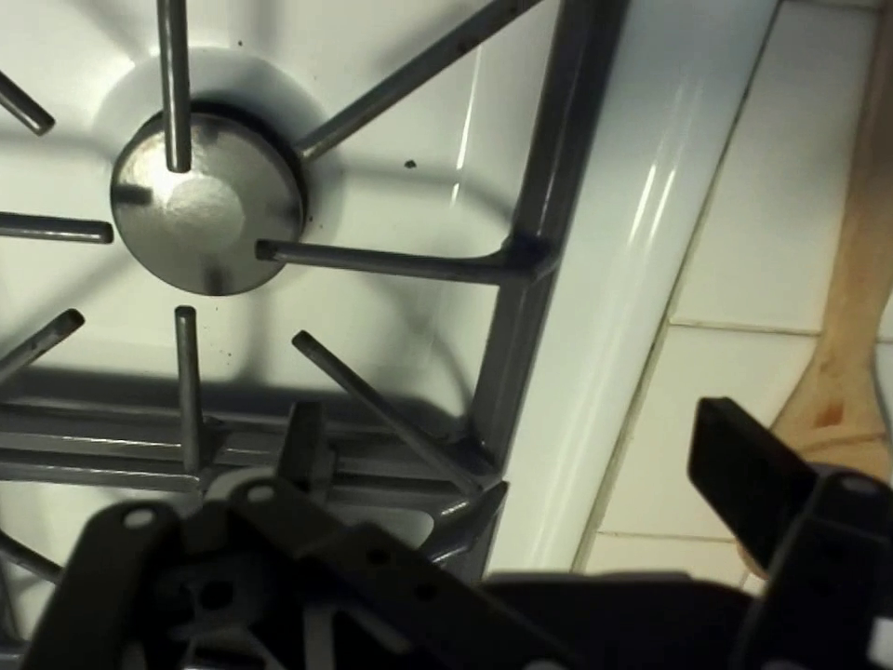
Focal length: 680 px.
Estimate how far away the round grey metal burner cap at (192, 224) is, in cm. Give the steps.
Physical size ≈ 6.8 cm
Endpoints: (160, 279), (251, 127)
Size in the image = √((251 - 160)² + (279 - 127)²) = 177 px
Distance from the camera = focal length · physical size / size in the image = 680 · 6.8 / 177 = 26.1 cm
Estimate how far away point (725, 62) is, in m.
0.22
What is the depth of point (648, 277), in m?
0.26
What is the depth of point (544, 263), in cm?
24.1
